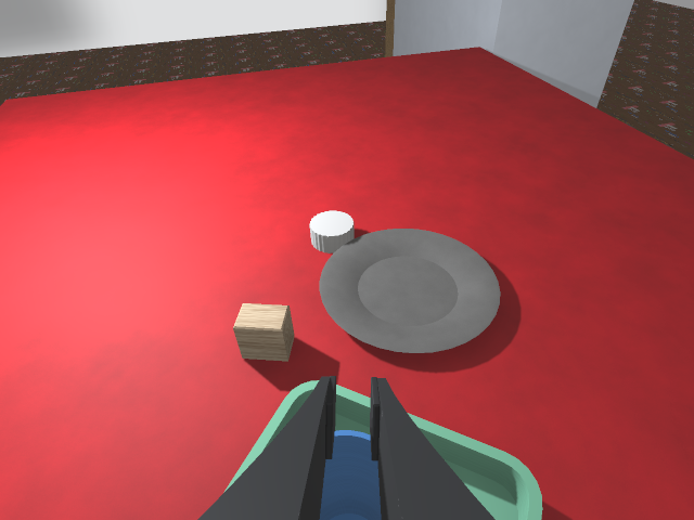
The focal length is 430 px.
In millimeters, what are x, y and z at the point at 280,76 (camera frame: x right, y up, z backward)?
(-154, 424, -990)

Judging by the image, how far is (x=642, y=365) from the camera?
0.37m

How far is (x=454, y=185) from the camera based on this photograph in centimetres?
60.2

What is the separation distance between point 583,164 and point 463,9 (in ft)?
2.66

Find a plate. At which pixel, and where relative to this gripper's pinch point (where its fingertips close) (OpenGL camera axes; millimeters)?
(409, 290), offset (62, 7, -324)

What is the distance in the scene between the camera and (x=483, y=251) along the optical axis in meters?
0.49

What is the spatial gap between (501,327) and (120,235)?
1.503 feet

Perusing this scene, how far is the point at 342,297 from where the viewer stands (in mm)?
427

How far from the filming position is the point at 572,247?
49.2 centimetres

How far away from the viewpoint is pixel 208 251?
1.662ft

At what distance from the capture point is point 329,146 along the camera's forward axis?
2.319 ft

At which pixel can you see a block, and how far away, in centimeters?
[265, 332], 35.8 centimeters

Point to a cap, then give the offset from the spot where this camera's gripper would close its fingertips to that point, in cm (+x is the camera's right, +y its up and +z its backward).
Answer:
(331, 231), offset (-2.0, 7.1, -37.2)

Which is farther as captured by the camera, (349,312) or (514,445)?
(349,312)

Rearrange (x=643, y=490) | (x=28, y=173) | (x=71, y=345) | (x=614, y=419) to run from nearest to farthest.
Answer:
(x=643, y=490), (x=614, y=419), (x=71, y=345), (x=28, y=173)

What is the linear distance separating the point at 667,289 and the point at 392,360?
0.30 m

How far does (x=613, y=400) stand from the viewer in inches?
13.59

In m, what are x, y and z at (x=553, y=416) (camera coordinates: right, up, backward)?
(0.162, -0.123, -0.336)

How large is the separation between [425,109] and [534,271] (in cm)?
46.1

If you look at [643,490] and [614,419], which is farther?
[614,419]
